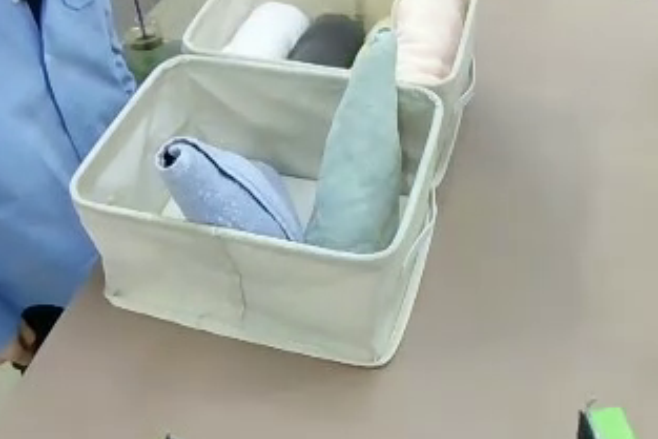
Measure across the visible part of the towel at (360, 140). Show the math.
Real size ≈ 6.4 cm
Edge pixels: (328, 133), (400, 149)
Size in pixels = √((400 - 328)² + (149 - 133)²) = 74 px
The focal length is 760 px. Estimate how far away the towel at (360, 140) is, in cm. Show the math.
Depth = focal length × real size / size in pixels = 760 × 6.4 / 74 = 65.7 cm
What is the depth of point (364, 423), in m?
0.607
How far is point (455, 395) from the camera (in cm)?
61.9
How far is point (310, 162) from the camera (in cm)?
78.6
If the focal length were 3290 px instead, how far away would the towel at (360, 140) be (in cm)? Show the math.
Depth = focal length × real size / size in pixels = 3290 × 6.4 / 74 = 284.5 cm
